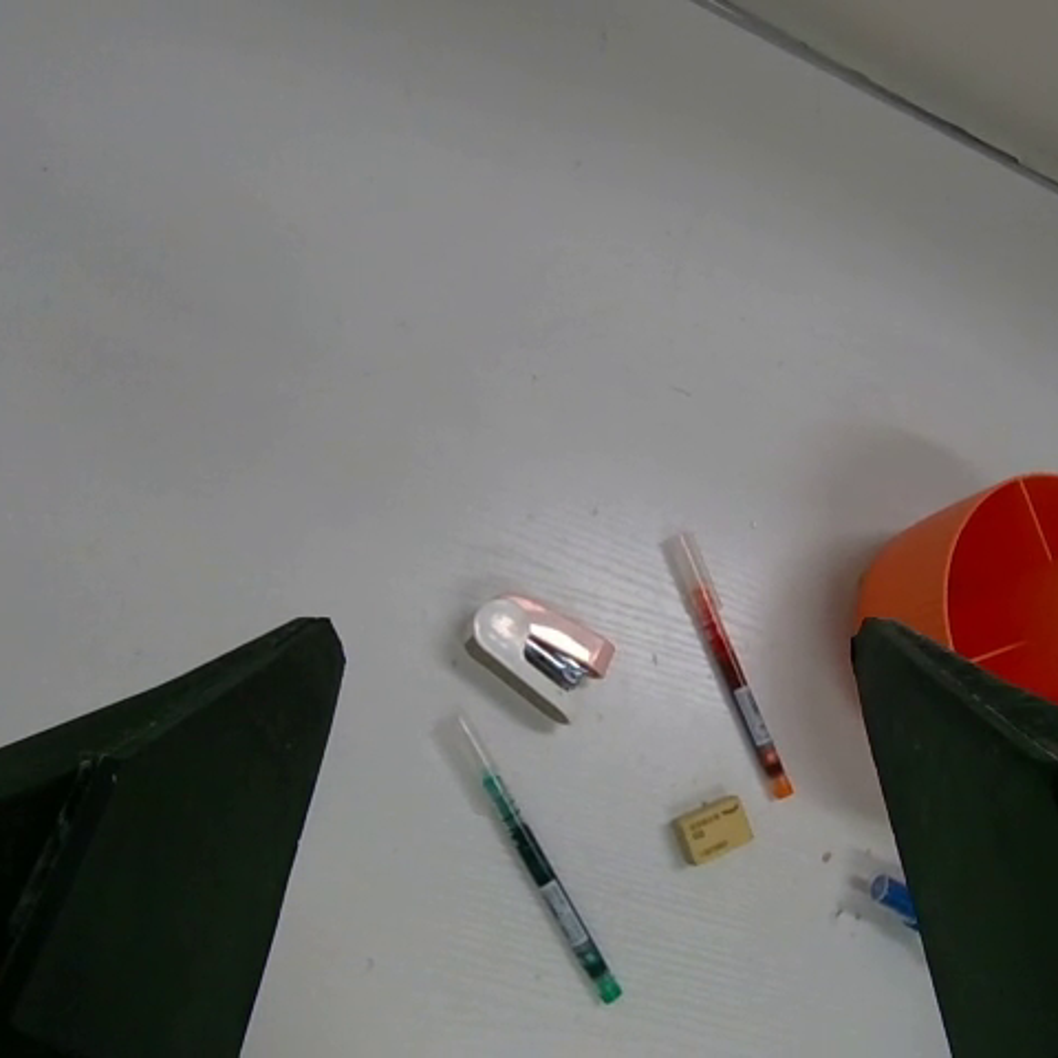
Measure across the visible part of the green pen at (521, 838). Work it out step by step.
Actual size ≈ 13.5 cm
Opposite edges: (460, 729), (613, 1000)
Apparent size = sqrt((613 - 460)^2 + (1000 - 729)^2) = 311 px
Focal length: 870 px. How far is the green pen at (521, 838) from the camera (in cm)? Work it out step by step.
Distance from the camera = focal length * actual size / apparent size = 870 * 13.5 / 311 = 37.8 cm
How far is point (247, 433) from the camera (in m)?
0.389
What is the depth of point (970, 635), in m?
0.413
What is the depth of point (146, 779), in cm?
9.1
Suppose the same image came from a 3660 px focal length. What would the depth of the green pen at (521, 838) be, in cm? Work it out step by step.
Distance from the camera = focal length * actual size / apparent size = 3660 * 13.5 / 311 = 158.9 cm
